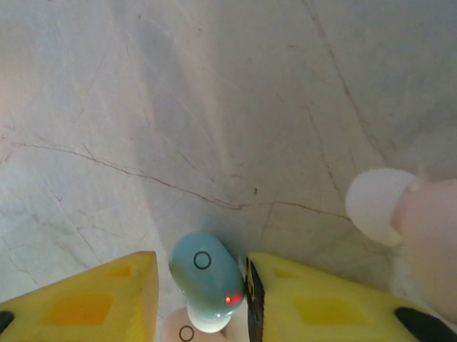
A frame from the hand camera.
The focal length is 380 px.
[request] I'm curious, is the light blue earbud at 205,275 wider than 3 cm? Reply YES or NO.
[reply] NO
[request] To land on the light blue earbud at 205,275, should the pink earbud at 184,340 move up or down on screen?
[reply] up
